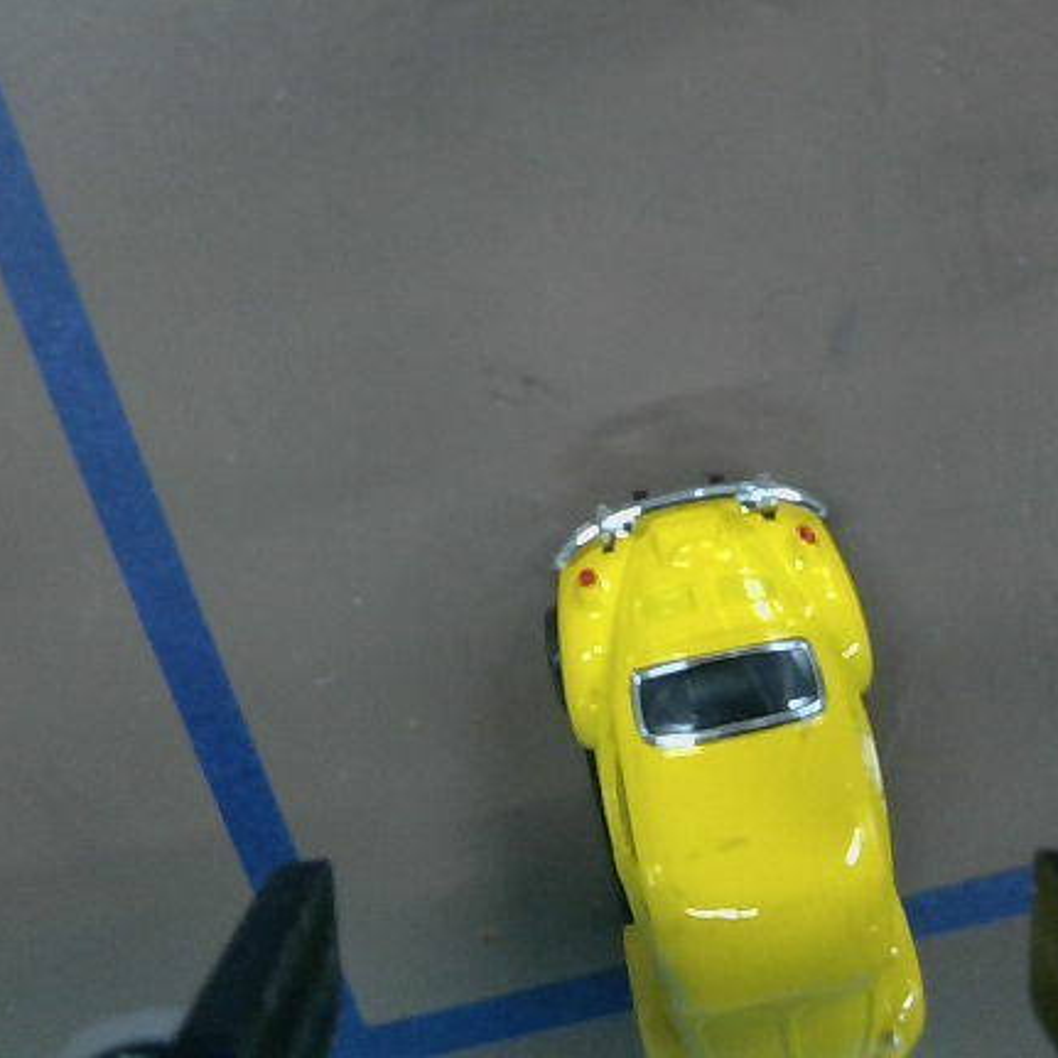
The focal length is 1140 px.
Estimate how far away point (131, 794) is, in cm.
19.4
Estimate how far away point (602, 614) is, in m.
0.16
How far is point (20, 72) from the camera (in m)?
0.16
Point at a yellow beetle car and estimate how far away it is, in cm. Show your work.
Position in the image: (710, 641)
Opposite edges: (601, 800), (875, 758)
Size in the image = sqrt((875 - 601)^2 + (800 - 758)^2) = 277 px
Physical size: about 3.8 cm
Depth = focal length * physical size / size in the image = 1140 * 3.8 / 277 = 15.6 cm
